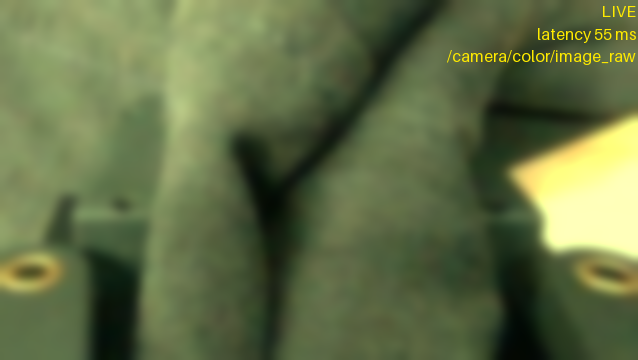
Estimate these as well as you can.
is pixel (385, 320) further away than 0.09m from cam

no

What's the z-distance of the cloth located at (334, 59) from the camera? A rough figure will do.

0.07m

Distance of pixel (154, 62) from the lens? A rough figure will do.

0.11m

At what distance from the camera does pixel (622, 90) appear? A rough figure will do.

0.10m

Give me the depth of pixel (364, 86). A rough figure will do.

0.08m

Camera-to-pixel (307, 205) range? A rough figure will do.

0.07m

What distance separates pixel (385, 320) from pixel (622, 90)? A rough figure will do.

0.06m

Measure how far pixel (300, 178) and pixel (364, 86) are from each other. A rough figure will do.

0.01m

